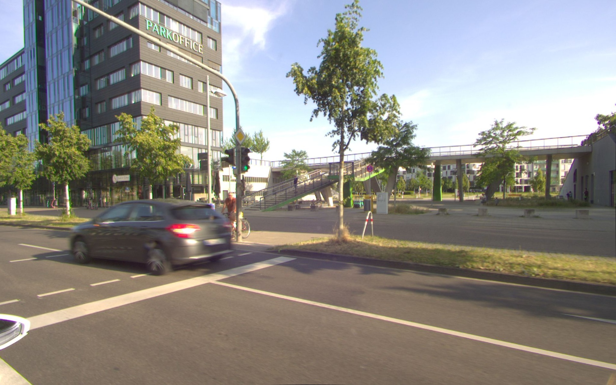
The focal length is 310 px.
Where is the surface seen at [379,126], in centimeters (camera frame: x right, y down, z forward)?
(190, -185, 846)

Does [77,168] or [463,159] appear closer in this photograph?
[77,168]

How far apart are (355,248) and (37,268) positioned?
289 inches

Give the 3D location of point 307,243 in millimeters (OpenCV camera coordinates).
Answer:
(-27, 1337, 9771)

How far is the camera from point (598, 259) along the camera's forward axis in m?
8.11

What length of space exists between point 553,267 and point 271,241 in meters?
7.87

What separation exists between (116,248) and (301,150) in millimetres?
41762

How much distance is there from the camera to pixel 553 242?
11.0m

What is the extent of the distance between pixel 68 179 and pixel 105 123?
93.7 feet

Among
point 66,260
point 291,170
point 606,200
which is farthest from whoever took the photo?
point 291,170

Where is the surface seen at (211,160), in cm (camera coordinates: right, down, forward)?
(-423, -160, 1373)

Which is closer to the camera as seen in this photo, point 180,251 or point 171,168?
point 180,251

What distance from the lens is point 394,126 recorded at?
30.2 ft

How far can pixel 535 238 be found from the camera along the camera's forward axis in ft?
39.3

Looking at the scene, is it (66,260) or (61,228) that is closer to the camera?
(66,260)

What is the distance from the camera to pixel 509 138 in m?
34.0

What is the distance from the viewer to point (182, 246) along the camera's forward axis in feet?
19.4

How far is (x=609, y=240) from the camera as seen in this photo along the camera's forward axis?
11.2 meters

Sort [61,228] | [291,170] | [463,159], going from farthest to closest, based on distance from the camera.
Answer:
[291,170], [463,159], [61,228]

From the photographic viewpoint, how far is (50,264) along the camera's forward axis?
23.6 ft

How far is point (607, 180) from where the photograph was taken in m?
29.1

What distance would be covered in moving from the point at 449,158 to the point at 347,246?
125 feet

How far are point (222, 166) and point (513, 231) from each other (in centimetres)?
4914
